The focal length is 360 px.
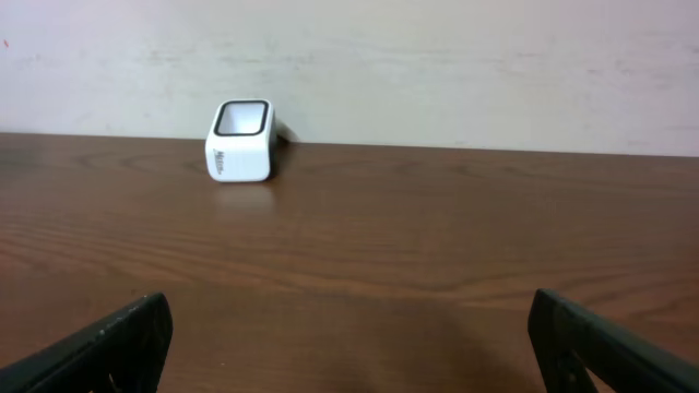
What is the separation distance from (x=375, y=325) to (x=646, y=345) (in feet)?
0.81

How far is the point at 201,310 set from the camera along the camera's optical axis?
0.31 meters

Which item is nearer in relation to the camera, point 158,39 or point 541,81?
point 541,81

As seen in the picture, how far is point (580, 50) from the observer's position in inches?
19.54

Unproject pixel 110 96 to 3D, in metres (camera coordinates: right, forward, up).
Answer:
(-0.422, 0.629, 0.176)

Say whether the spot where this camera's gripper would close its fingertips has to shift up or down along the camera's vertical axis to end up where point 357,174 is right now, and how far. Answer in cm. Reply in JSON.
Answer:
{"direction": "up", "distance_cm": 6.6}

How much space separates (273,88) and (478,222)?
0.38 meters

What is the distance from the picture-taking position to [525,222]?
16.35 inches

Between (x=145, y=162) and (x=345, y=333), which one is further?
(x=145, y=162)

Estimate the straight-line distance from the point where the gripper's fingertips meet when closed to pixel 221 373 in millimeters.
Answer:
214

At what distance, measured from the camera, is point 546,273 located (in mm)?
343

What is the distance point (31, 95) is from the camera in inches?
25.53

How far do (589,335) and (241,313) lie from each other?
0.28m

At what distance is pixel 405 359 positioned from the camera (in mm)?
268

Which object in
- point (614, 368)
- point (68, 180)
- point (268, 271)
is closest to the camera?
point (614, 368)

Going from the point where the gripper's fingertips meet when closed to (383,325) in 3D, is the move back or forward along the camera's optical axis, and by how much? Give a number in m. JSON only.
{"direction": "forward", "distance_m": 0.200}

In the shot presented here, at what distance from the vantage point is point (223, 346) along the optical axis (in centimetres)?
28.0

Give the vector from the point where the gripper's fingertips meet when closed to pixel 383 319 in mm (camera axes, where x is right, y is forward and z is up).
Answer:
(32, 206, -71)

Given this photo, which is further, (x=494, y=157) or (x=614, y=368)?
(x=494, y=157)

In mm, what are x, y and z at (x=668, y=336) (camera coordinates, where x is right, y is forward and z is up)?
(258, 281, -114)

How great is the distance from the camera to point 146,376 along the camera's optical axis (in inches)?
3.27

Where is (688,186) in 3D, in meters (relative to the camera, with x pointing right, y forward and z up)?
(0.465, 0.478, 0.012)

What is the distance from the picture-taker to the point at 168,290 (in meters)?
0.33

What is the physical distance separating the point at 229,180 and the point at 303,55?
22.6 centimetres

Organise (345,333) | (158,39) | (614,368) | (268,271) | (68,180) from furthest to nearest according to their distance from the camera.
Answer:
(158,39)
(68,180)
(268,271)
(345,333)
(614,368)

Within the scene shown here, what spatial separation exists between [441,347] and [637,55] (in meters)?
0.50

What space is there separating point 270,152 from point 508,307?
35.4 cm
